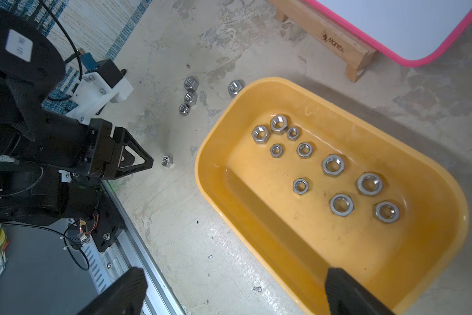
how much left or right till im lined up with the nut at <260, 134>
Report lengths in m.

0.04 m right, roughly.

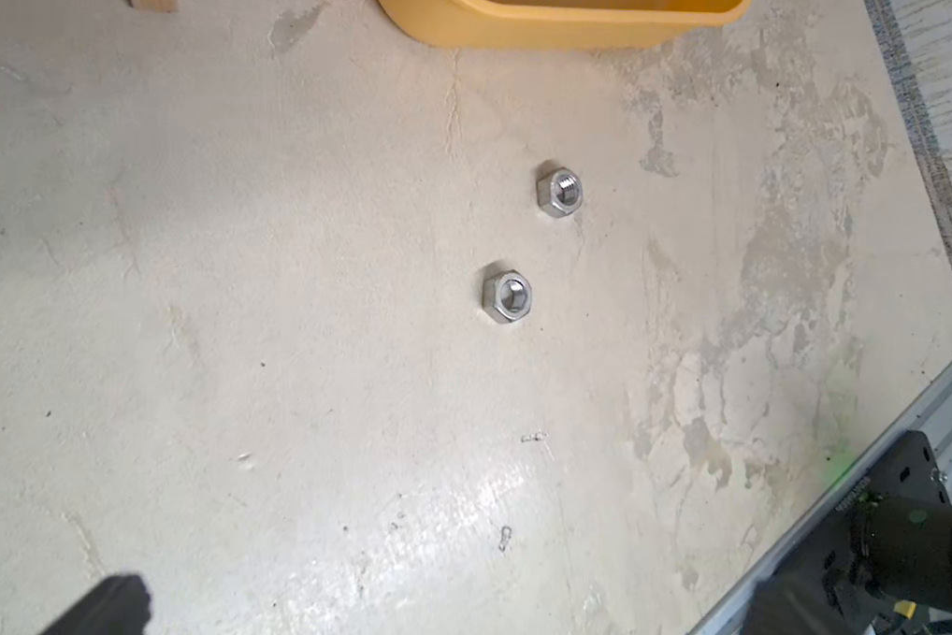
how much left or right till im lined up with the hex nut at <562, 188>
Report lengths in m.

0.06 m right, roughly.

